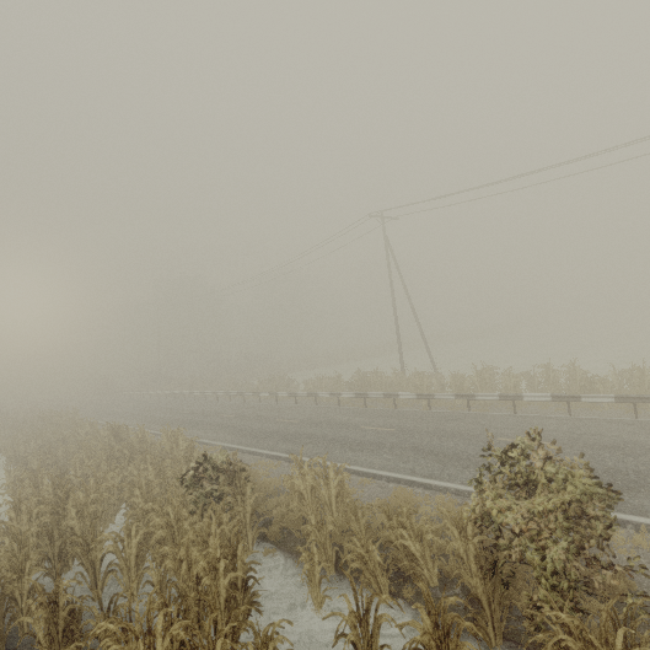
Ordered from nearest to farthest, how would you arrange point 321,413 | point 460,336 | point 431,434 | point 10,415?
point 431,434 < point 321,413 < point 10,415 < point 460,336

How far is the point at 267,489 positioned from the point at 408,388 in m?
12.1

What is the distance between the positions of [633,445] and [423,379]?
10232mm

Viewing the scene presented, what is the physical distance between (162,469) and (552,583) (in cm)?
1083

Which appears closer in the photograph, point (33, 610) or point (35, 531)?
point (33, 610)

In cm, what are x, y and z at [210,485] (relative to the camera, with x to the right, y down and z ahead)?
(-298, 421, 1016)

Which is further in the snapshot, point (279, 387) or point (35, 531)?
point (279, 387)

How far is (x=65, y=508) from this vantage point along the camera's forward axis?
1011 centimetres

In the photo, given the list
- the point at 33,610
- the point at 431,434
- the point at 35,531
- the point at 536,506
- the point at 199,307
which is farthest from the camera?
the point at 199,307

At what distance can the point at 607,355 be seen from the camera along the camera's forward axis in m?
31.9

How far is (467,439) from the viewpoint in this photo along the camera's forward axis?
1359 cm

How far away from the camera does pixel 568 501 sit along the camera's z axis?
6085 mm

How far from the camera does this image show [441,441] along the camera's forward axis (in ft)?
45.1

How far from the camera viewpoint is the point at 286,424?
19801mm

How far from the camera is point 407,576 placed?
7429 mm

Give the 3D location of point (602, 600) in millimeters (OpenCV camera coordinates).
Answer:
(4270, 4254, 6089)

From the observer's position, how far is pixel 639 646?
14.9ft

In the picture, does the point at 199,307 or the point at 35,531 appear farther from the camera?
the point at 199,307

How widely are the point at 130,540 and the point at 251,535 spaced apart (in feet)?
8.92

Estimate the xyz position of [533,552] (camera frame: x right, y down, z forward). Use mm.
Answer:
(2839, 3110, 5377)
